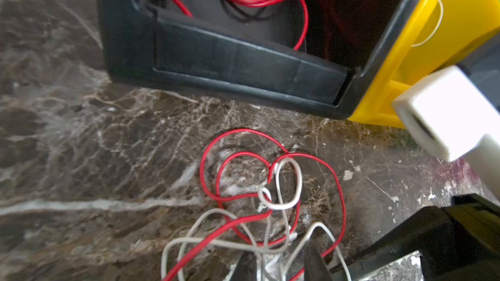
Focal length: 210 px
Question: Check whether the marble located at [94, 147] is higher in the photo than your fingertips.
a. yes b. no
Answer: a

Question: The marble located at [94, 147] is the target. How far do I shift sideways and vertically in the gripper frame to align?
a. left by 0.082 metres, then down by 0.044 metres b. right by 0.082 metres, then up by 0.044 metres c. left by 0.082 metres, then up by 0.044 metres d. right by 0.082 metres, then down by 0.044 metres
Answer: c

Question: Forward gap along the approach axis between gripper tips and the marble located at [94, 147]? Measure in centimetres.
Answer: 1.9 centimetres

